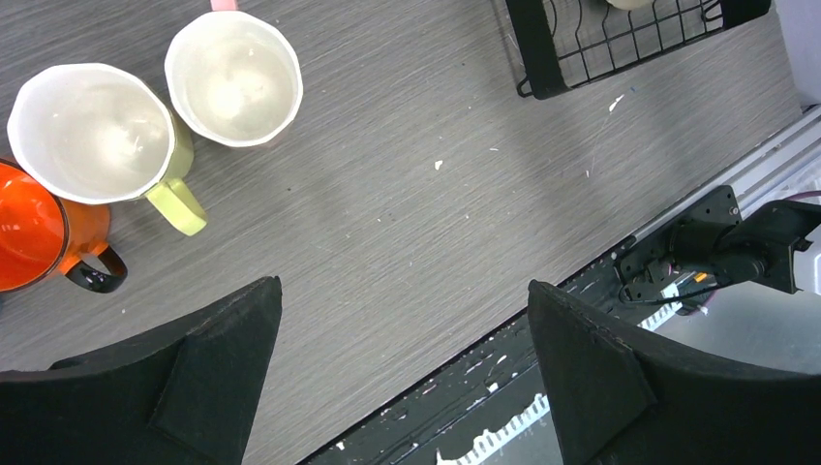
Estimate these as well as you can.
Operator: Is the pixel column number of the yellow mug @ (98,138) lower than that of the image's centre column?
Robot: Yes.
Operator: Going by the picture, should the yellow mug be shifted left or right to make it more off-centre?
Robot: Left.
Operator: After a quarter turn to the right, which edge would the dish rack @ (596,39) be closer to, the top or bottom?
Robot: Bottom.
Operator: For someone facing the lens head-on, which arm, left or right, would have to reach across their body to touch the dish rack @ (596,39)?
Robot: Right.
